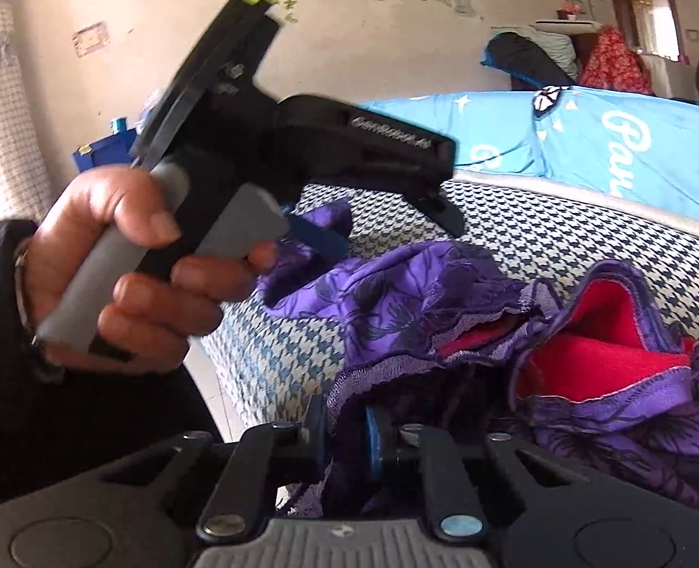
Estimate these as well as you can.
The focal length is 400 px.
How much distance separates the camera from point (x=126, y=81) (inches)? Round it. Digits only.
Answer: 58
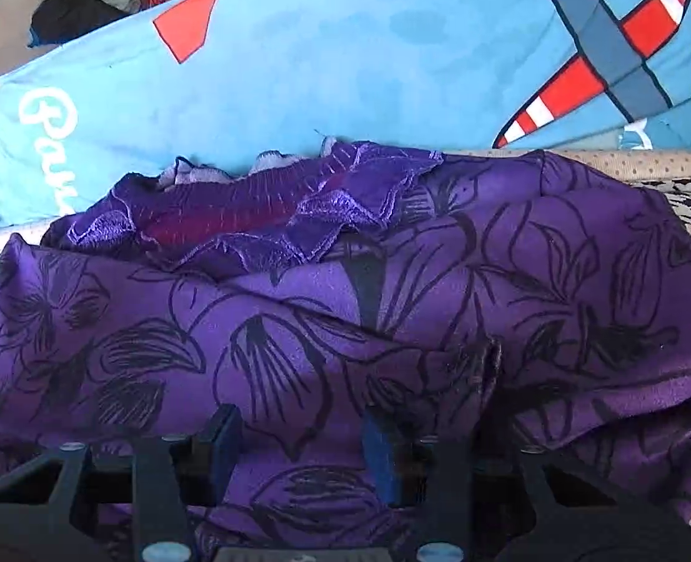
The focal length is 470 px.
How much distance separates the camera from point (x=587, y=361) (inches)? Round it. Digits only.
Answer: 6
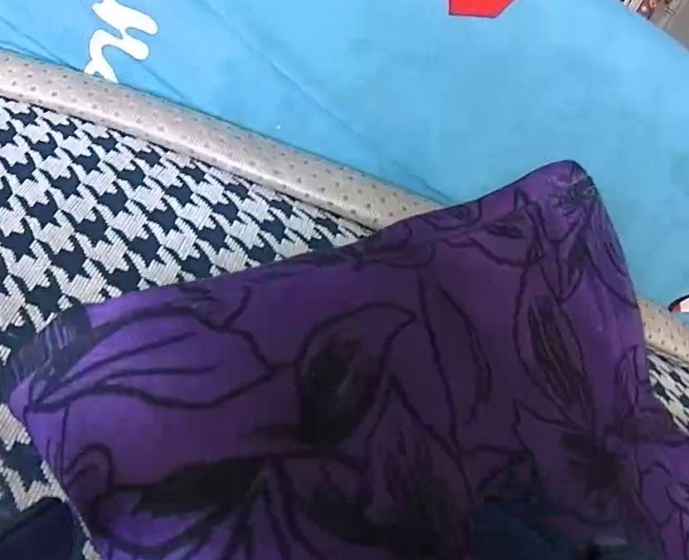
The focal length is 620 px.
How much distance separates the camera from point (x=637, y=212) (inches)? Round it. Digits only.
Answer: 14
